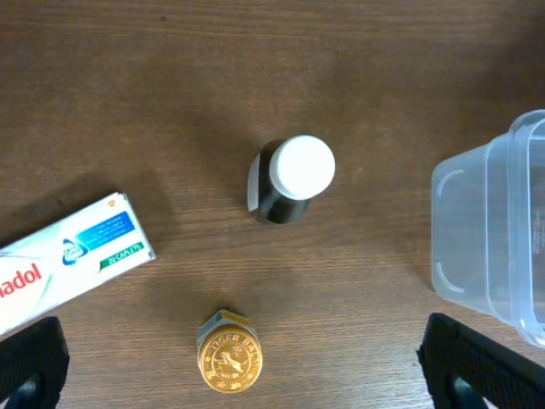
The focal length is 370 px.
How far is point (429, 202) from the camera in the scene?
31.3 centimetres

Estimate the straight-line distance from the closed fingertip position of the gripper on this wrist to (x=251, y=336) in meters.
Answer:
0.143

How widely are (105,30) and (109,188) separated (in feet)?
0.411

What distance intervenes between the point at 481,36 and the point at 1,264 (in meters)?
0.419

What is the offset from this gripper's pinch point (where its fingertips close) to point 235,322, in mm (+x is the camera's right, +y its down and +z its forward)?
(-18, 45, 153)

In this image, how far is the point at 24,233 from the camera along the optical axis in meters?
0.255

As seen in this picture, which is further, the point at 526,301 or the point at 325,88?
the point at 325,88

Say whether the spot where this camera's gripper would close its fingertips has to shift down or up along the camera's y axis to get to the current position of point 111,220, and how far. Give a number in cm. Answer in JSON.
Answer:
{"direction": "up", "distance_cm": 2.3}

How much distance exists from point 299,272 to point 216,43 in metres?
0.193

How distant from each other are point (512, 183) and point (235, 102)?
195 mm

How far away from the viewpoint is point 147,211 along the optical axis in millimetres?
272

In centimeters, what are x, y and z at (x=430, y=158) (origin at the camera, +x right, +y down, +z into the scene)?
(13.2, -3.8, 31.6)

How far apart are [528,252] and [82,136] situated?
0.996ft

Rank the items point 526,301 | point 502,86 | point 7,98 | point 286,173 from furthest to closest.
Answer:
point 502,86 → point 7,98 → point 526,301 → point 286,173

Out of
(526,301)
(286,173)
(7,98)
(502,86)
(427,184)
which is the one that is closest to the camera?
(286,173)

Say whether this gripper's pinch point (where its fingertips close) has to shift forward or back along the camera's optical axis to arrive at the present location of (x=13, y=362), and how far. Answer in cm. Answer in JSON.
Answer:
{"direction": "back", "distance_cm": 2.5}

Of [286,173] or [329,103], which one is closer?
[286,173]

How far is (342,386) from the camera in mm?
287

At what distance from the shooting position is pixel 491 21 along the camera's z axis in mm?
339

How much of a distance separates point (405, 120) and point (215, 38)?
0.171 meters

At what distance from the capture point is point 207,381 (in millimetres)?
220

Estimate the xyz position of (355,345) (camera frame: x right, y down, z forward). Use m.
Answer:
(0.065, 0.110, 0.291)

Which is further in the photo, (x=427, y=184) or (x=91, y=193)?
(x=427, y=184)

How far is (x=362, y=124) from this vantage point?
0.309m

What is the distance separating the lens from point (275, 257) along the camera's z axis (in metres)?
0.286

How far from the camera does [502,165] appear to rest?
0.231m

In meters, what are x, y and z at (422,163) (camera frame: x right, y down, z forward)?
(0.124, -0.034, 0.315)
